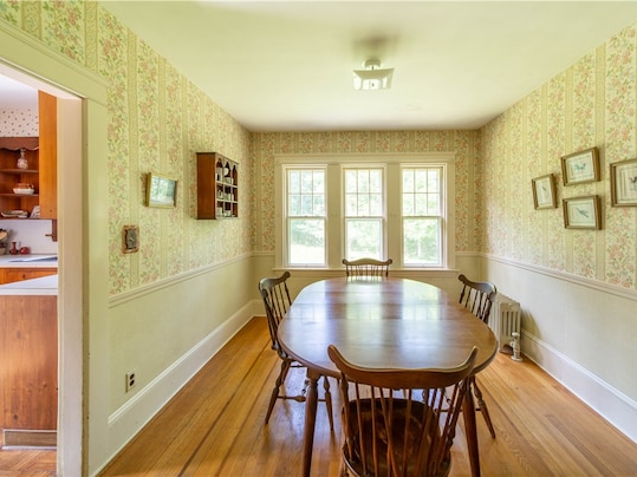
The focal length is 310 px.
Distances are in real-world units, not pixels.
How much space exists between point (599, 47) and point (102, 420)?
383 centimetres

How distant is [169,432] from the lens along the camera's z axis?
200cm

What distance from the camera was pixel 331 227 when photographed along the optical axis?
4123mm

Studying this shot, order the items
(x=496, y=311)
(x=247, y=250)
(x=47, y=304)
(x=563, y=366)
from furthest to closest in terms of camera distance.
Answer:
(x=247, y=250) → (x=496, y=311) → (x=563, y=366) → (x=47, y=304)

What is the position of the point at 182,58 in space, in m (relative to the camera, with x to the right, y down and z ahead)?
(-0.97, -1.30, 2.30)

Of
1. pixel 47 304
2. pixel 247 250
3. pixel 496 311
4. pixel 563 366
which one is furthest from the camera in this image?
pixel 247 250

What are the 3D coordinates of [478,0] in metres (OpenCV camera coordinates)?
(0.86, -1.27, 1.57)

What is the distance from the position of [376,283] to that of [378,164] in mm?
1937

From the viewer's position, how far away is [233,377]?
8.70 ft

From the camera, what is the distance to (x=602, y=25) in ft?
5.68

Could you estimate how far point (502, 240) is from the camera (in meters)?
3.34

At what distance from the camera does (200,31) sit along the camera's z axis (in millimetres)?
1952

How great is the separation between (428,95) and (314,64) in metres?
1.16

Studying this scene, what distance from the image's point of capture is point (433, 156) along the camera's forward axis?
3895mm

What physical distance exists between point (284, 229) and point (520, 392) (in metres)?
3.10

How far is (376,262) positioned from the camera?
3.29 meters

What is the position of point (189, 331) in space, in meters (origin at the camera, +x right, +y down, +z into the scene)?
(-1.08, 0.79, 2.69)

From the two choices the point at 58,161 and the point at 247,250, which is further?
the point at 247,250

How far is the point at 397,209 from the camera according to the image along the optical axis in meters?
4.00

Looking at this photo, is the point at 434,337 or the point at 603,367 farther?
the point at 603,367

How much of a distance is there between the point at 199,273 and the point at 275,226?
1.52 meters

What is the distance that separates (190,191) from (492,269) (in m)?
3.43

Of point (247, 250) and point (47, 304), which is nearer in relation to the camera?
point (47, 304)
